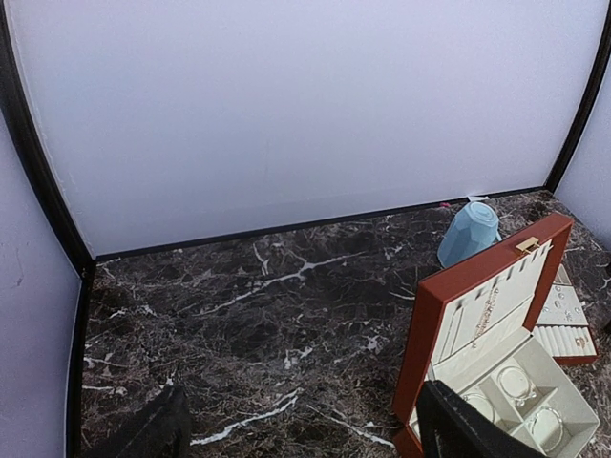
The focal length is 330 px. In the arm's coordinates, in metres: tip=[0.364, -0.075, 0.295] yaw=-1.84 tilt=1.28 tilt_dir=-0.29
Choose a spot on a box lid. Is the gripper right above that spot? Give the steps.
Box lid: pixel (478, 301)
Spot straight below the gripper: below the image
Gap right in the image ≈ 0.165 m
Gap up in the image ≈ 0.120 m
Image right, in the arm's axes = (cos(yaw), sin(yaw)) = (cos(-1.84), sin(-1.84)) = (-0.266, -0.964)
Image up, in the arm's axes = (-sin(yaw), cos(yaw)) = (0.964, -0.266)
Move = gap right · image right + gap up · image up = 0.165 · (-0.266, -0.964) + 0.120 · (0.964, -0.266) = (0.072, -0.191) m
New position = tip + move = (0.364, -0.075) + (0.072, -0.191) = (0.436, -0.266) m
Length of the move = √(0.072² + (-0.191)²) = 0.204 m
Lined up (within 0.02 m)? 0.204 ≥ 0.02, so no
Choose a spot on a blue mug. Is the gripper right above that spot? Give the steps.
Blue mug: pixel (472, 233)
Spot straight below the gripper: below the image
Gap right in the image ≈ 0.270 m
Gap up in the image ≈ 0.302 m
Image right, in the arm's axes = (cos(yaw), sin(yaw)) = (cos(-1.84), sin(-1.84)) = (-0.266, -0.964)
Image up, in the arm's axes = (-sin(yaw), cos(yaw)) = (0.964, -0.266)
Move = gap right · image right + gap up · image up = 0.270 · (-0.266, -0.964) + 0.302 · (0.964, -0.266) = (0.219, -0.341) m
New position = tip + move = (0.364, -0.075) + (0.219, -0.341) = (0.583, -0.416) m
Length of the move = √(0.219² + (-0.341)²) = 0.405 m
Lined up (within 0.02 m)? 0.405 ≥ 0.02, so no
